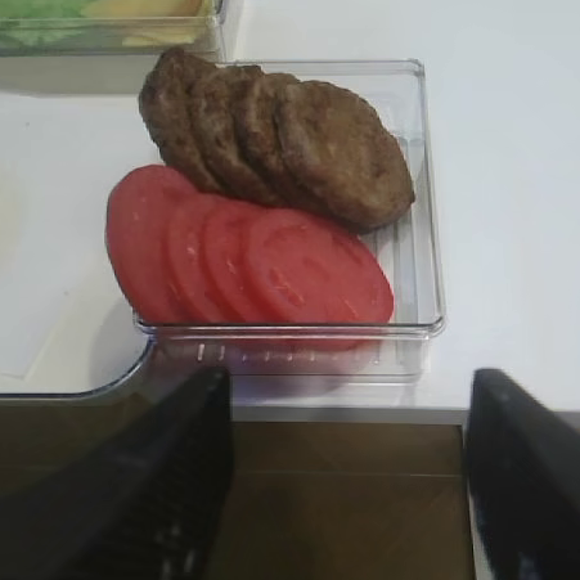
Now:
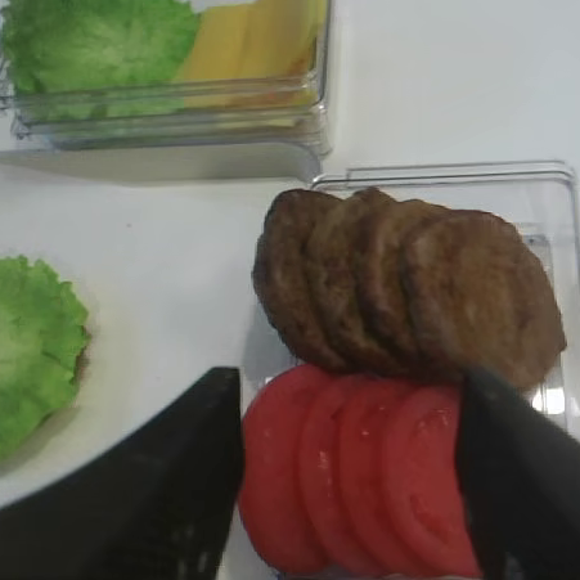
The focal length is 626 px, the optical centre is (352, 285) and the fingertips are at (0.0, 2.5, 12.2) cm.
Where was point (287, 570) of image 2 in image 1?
[152, 317]
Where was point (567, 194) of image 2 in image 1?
[417, 85]
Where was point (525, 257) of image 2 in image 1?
[382, 132]
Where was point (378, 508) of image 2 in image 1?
[240, 276]
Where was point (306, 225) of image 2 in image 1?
[192, 75]
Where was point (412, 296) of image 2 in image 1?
[281, 124]
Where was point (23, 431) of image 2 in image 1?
out of view
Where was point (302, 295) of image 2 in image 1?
[184, 120]
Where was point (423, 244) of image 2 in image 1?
[293, 88]
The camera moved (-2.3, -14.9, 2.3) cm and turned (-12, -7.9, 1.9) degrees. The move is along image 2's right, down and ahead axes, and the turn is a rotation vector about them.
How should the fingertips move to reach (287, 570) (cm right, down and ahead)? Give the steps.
In image 1: (152, 317)
Lens distortion: small
Corrected for the turn = (152, 317) rotated by (12, 7.9, -1.9) degrees = (241, 191)
Parallax in y = 191 - 570 = -379 px
Pixels from centre = 191 - 285 = -94 px
Depth = (focal length * move down - pixels from centre * move ahead) / parallax = (626 * (-14.9) - (-94) * 2.3) / (-379) = (-9327.4 - (-216.2)) / (-379) = -9111.2 / (-379) = 24.0 cm
Right of the camera = (x - centre x) * depth / focal length = (287 - 352) * 24.0 / 626 = -2.5 cm
Down from the camera = (y - centre y) * depth / focal length = (570 - 285) * 24.0 / 626 = 10.9 cm
From the fingertips = (right, down, depth) - fingertips = (-2.5, 10.9, 24.0) - (0.0, 2.5, 12.2) = (-2.5, 8.4, 11.8) cm
Between the fingers? no
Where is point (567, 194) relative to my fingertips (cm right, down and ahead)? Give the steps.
In image 1: (417, 85)
Lens distortion: small
Corrected for the turn = (417, 85) rotated by (12, 7.9, -1.9) degrees = (507, -84)
Parallax in y = -84 - 194 = -278 px
Pixels from centre = -84 - 285 = -369 px
Depth = (focal length * move down - pixels from centre * move ahead) / parallax = (626 * (-14.9) - (-369) * 2.3) / (-278) = (-9327.4 - (-848.7)) / (-278) = -8478.7 / (-278) = 30.5 cm
Right of the camera = (x - centre x) * depth / focal length = (567 - 352) * 30.5 / 626 = 10.5 cm
Down from the camera = (y - centre y) * depth / focal length = (194 - 285) * 30.5 / 626 = -4.4 cm
From the fingertips = (right, down, depth) - fingertips = (10.5, -4.4, 30.5) - (0.0, 2.5, 12.2) = (10.5, -6.9, 18.3) cm
Between the fingers? no
